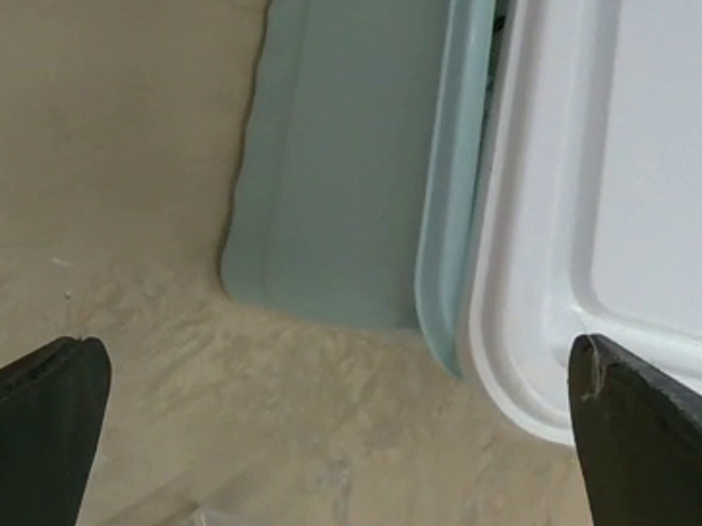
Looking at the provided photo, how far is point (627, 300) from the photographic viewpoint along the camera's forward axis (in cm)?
26.0

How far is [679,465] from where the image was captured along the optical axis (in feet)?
0.32

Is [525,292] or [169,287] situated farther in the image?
[169,287]

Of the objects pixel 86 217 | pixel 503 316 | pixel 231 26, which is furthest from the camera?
pixel 231 26

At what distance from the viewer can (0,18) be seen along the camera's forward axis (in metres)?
0.30

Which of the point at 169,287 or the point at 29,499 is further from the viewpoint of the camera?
the point at 169,287

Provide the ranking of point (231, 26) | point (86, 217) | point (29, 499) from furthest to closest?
point (231, 26), point (86, 217), point (29, 499)

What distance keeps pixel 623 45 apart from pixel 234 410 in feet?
0.75

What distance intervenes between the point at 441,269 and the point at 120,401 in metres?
0.15

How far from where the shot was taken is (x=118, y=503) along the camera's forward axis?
33.7 centimetres

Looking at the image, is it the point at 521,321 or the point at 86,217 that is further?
the point at 86,217

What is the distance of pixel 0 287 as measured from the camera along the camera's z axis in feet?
0.99

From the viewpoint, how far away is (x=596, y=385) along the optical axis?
13.2cm

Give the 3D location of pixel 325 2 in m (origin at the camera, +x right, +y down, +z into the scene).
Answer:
(-0.010, -0.111, 0.348)

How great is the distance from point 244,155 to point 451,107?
13.5cm

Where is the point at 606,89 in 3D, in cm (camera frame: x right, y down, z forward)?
(8.4, -5.7, 26.7)

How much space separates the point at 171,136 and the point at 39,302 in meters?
0.09

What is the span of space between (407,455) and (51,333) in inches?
8.84

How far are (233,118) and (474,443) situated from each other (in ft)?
0.85

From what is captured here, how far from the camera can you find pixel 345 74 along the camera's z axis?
324 millimetres

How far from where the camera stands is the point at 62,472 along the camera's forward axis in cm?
13.0

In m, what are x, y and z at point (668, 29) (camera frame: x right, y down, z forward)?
(0.109, -0.080, 0.277)

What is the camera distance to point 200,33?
14.40 inches
